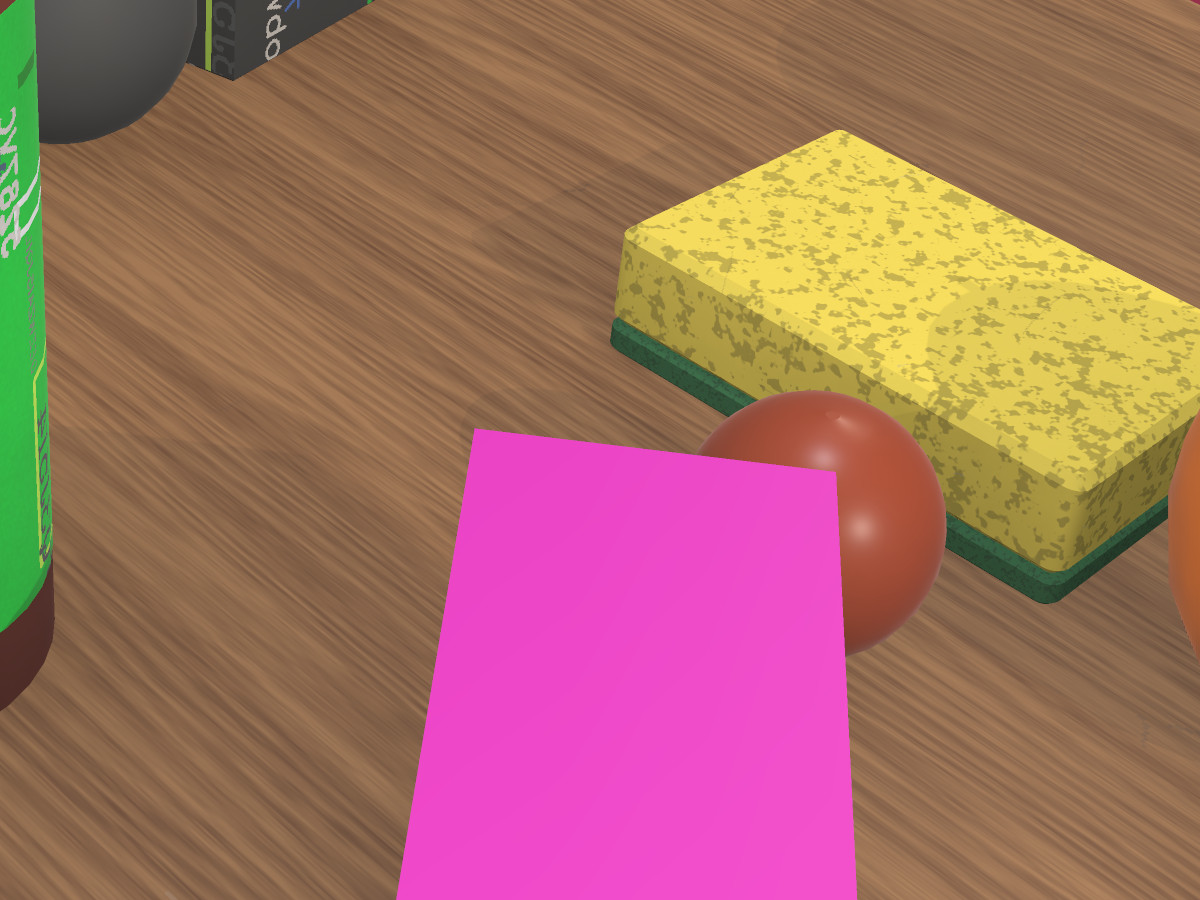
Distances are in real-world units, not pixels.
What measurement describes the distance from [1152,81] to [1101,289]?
0.15 metres

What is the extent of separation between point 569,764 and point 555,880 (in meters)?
0.02

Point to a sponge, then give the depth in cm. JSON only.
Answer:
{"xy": [933, 341], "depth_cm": 40.9}

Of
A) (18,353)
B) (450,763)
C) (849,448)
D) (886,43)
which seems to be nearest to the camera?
(450,763)

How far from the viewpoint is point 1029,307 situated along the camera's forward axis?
1.383ft

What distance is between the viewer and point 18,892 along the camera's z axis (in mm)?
320

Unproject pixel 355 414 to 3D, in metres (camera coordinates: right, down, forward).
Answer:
(-0.044, -0.006, 0.418)

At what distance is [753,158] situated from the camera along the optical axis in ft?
1.68

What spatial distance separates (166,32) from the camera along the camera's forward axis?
0.46m

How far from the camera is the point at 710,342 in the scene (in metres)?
0.42

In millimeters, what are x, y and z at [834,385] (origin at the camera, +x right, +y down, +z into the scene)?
(41, -11, 408)

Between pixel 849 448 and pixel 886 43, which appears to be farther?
pixel 886 43

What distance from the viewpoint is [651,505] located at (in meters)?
0.30

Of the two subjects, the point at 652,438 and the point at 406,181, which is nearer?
the point at 652,438

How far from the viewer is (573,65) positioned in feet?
1.76

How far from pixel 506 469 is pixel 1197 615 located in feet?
0.38

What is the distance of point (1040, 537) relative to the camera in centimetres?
38.9

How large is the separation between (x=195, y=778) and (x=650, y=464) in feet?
0.29
